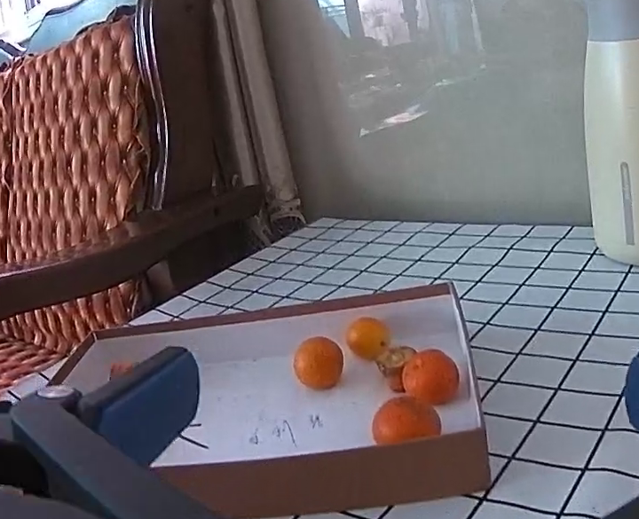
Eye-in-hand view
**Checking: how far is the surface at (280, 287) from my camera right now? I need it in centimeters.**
75 cm

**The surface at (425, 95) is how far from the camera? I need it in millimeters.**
827 mm

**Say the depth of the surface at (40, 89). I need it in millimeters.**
1094 mm

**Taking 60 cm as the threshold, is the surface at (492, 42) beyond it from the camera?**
Yes

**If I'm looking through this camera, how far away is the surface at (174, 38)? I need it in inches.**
35 in

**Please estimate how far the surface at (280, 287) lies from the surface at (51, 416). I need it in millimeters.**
661 mm

